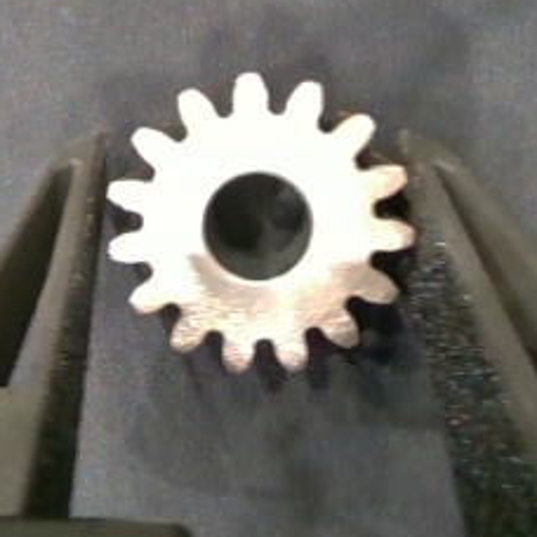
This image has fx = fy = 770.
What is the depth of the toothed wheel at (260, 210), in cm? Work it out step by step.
Physical size ≈ 3.9 cm
Endpoints: (260, 78), (260, 340)
Size in pixels = 340 − 78 = 262 px
Depth = focal length × physical size ÷ size in pixels = 770 × 3.9 ÷ 262 = 11.5 cm
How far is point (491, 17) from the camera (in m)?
0.125
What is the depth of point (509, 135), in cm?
12.7
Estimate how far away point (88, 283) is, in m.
0.096
